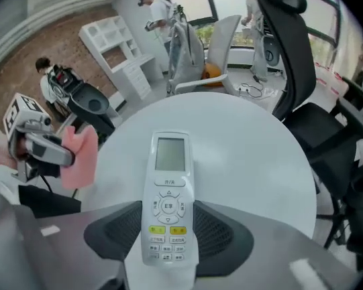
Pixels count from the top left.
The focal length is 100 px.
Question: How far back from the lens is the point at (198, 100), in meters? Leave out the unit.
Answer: 0.25

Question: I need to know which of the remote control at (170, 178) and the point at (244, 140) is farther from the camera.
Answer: point at (244, 140)

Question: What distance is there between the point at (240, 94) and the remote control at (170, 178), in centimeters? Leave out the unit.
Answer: 166

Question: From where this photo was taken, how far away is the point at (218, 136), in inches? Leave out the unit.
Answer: 7

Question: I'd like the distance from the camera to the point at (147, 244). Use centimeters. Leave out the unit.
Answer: 8

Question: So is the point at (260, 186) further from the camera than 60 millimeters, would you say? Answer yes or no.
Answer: Yes

